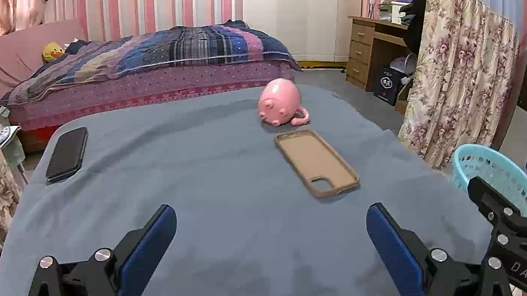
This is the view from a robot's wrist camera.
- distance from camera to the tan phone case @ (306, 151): 37.1 centimeters
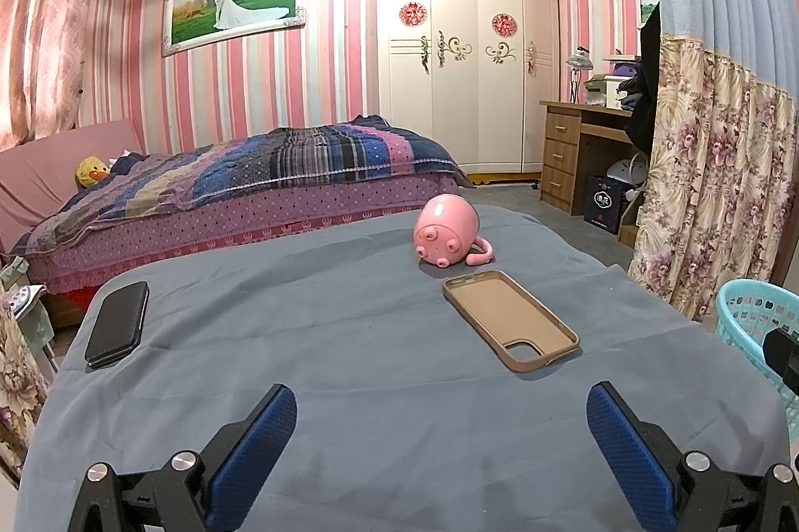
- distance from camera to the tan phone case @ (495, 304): 35.9 centimeters
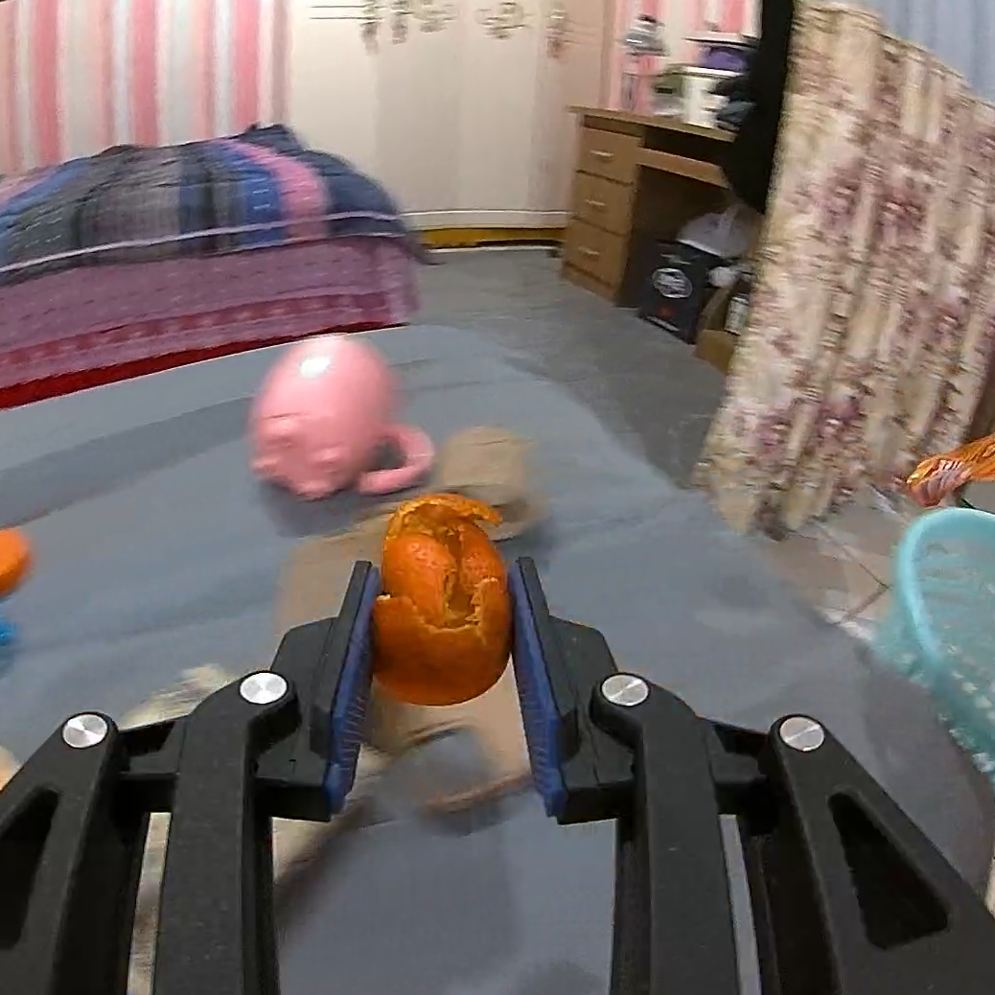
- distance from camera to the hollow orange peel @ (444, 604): 11.2 centimeters
